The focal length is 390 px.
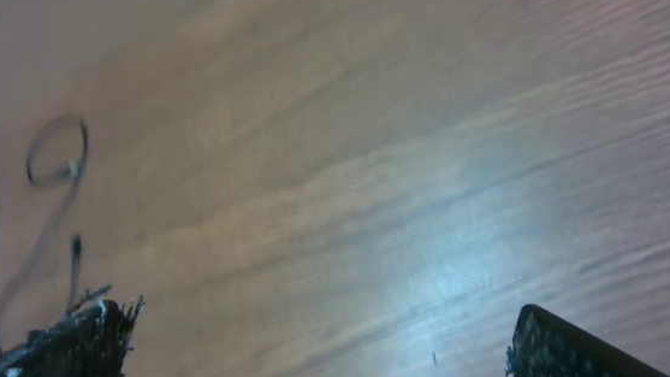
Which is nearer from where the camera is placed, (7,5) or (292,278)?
(292,278)

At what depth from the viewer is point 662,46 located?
13.77 inches

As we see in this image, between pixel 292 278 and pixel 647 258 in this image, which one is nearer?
pixel 647 258

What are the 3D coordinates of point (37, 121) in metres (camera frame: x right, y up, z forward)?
(-0.543, 0.123, 0.692)

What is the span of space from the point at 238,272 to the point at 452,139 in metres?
0.27

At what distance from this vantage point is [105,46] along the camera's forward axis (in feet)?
2.16

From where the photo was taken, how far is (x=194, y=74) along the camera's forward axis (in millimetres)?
570

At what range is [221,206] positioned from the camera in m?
0.48

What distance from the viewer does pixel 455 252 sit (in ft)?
1.19

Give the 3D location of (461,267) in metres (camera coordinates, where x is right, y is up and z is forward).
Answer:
(0.114, -0.072, 0.356)

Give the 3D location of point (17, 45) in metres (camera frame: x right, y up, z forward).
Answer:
(-0.523, 0.236, 0.620)

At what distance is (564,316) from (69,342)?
0.35 meters

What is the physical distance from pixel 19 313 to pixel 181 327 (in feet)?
0.98

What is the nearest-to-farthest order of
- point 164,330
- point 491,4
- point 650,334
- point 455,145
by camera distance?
point 650,334, point 455,145, point 491,4, point 164,330

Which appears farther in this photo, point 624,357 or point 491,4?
point 491,4

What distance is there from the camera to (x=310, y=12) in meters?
0.52

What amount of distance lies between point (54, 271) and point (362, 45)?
534 mm

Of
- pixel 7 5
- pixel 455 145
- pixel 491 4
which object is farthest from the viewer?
pixel 7 5

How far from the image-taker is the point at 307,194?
1.435ft

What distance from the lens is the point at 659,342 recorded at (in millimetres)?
291

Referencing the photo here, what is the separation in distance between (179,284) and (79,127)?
0.37 metres

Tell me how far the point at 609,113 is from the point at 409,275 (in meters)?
0.23

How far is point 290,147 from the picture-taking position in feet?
1.53
